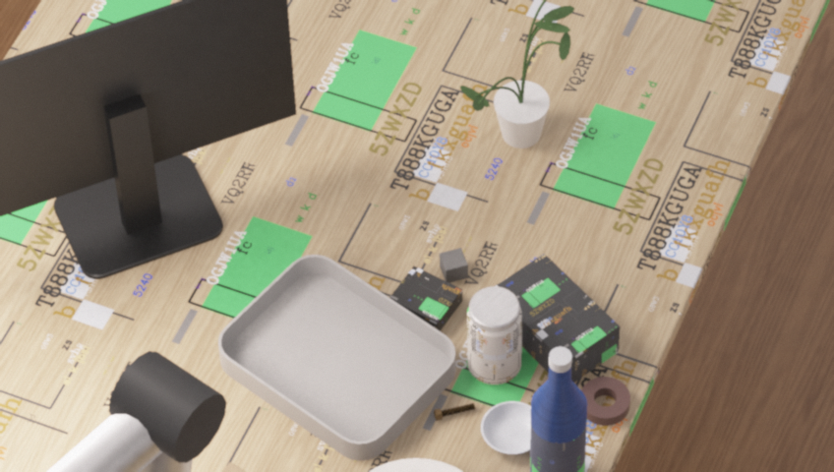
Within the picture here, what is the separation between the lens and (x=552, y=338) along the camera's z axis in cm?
449.8

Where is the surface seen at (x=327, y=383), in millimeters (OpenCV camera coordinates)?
(-128, 209, 4536)

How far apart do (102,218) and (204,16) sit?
42.8cm

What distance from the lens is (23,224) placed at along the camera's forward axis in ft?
15.49

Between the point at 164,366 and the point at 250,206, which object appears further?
the point at 250,206

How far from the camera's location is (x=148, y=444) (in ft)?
12.96

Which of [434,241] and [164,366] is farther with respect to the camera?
[434,241]

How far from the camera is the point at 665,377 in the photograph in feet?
17.74

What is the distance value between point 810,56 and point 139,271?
5.448 ft

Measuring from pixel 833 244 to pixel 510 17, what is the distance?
923mm

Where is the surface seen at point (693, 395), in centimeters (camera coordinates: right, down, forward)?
(46.7, 27.0, 538.2)

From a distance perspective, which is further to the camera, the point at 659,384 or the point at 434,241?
the point at 659,384

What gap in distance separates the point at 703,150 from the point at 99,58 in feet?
3.11

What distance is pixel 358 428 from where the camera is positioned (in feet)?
14.72

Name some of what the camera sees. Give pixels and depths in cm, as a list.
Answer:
- bowl (507, 427): 448.3 cm
- monitor (139, 123): 451.0 cm

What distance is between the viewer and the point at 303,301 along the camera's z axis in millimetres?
4622

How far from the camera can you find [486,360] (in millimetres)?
4480

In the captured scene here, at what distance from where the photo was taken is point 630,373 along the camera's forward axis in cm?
453.9
